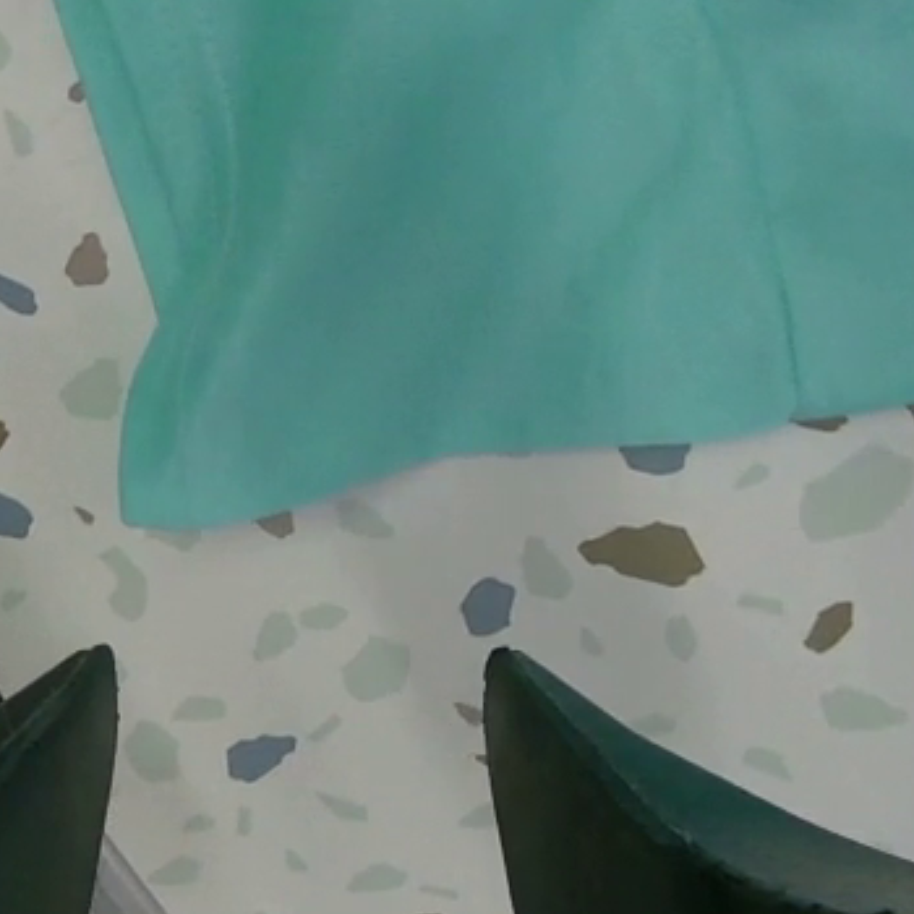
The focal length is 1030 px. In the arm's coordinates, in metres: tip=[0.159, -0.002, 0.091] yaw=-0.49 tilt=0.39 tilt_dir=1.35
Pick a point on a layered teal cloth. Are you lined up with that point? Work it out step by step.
Layered teal cloth: at (484, 181)
Where the gripper would land: (340, 453)
Error right in the picture ≈ 0.026 m
Error up in the picture ≈ 0.057 m
Picture right, in the arm's axes = (cos(yaw), sin(yaw)) = (cos(-0.49), sin(-0.49)) = (0.882, -0.471)
Picture up, in the arm's axes = (-sin(yaw), cos(yaw)) = (0.471, 0.882)
Move = error right × picture right + error up × picture up = 0.026 × (0.882, -0.471) + 0.057 × (0.471, 0.882) = (0.050, 0.038) m
New position = tip + move = (0.159, -0.002) + (0.050, 0.038) = (0.209, 0.036) m
Distance to move = √(0.050² + 0.038²) = 0.063 m
Lined up (within 0.02 m)? 0.063 ≥ 0.02, so no
